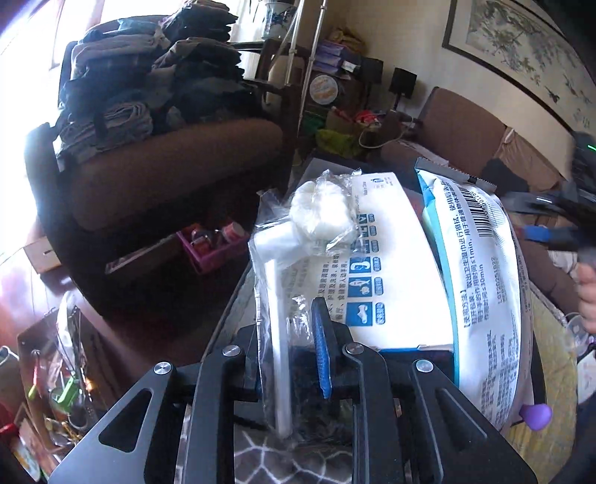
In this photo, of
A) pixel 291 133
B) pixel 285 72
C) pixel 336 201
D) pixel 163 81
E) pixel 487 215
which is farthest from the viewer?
pixel 285 72

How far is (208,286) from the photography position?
28.78 inches

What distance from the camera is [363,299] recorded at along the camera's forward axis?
11.3cm

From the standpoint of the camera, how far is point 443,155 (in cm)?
122.8

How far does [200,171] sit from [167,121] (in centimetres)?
19.1

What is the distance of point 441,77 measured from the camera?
1112 mm

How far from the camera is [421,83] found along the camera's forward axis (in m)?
1.241

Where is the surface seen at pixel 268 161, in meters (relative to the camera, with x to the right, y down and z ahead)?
(-0.086, -0.299, 0.764)

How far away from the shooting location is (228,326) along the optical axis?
102 millimetres

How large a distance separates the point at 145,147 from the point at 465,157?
66.50 inches

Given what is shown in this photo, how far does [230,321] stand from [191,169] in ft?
1.783

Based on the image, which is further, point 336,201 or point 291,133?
point 291,133

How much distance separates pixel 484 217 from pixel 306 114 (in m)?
1.638

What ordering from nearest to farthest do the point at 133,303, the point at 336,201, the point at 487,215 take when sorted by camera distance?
the point at 487,215
the point at 336,201
the point at 133,303

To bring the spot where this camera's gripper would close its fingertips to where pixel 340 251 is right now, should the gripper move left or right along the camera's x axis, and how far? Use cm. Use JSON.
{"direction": "right", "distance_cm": 3.1}

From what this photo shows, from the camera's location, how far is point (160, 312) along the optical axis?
2.056ft

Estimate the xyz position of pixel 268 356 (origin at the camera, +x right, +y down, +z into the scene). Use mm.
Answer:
(-9, 43, 84)

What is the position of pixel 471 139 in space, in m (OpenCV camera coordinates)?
(1.186, -0.720, 1.058)

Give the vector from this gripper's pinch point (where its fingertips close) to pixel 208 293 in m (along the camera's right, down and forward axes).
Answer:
(-0.277, 0.117, 0.586)

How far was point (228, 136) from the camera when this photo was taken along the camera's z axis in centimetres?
59.4

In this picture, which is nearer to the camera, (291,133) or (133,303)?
(133,303)

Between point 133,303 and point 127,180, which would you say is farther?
point 133,303

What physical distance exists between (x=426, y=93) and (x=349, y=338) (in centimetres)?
197.9

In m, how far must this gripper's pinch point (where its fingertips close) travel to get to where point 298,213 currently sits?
0.063

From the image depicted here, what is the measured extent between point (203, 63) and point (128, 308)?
2.768 ft

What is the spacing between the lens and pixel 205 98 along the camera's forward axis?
0.565 meters

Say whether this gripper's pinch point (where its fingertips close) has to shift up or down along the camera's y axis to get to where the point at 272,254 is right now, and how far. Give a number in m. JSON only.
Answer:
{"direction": "up", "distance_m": 0.031}
